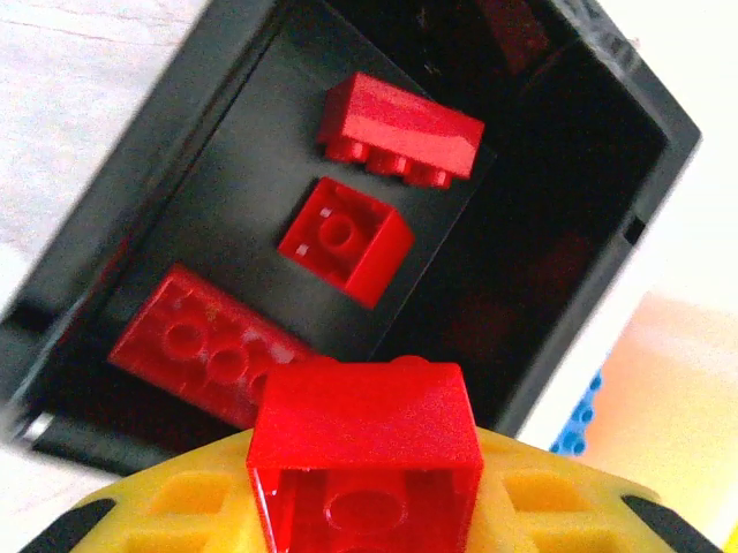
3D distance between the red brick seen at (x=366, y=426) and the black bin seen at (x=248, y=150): 4.8 inches
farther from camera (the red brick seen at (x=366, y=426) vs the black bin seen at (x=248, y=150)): the black bin
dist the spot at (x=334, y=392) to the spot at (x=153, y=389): 4.0 inches
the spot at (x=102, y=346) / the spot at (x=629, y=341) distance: 9.6 inches
